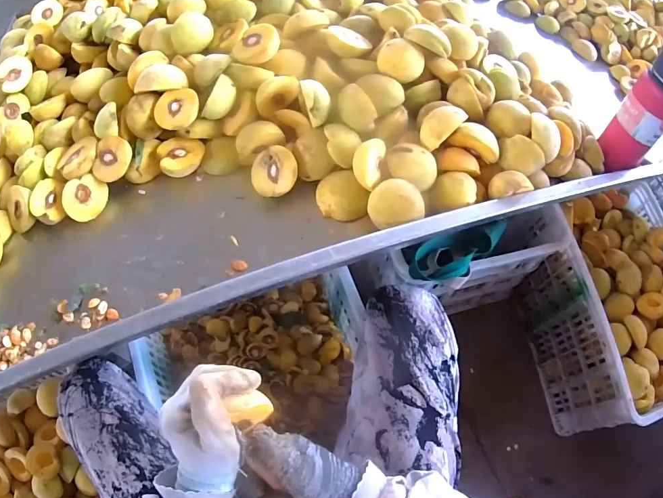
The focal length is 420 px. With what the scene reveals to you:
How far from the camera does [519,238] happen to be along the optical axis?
77.9 centimetres

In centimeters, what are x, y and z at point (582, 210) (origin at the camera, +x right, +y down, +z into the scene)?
(52.9, -10.2, 77.0)

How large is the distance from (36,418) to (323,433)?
0.506 metres

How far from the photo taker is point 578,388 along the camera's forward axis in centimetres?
68.5

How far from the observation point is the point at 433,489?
0.312 meters

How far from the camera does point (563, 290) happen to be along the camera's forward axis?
2.383 ft

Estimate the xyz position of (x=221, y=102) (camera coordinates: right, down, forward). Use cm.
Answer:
(-14.3, -19.6, 51.0)

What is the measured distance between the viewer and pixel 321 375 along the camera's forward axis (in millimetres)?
658

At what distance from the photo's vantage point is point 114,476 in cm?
37.0

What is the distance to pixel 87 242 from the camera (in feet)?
1.613

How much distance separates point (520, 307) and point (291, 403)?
54.8 cm

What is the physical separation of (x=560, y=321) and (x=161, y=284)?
0.723m

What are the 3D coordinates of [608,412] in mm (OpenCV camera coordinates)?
(500, 275, 583)

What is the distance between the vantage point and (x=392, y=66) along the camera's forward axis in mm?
515

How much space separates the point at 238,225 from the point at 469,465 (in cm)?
63.0

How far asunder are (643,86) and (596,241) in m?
0.367

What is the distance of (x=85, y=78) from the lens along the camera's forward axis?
1.715ft
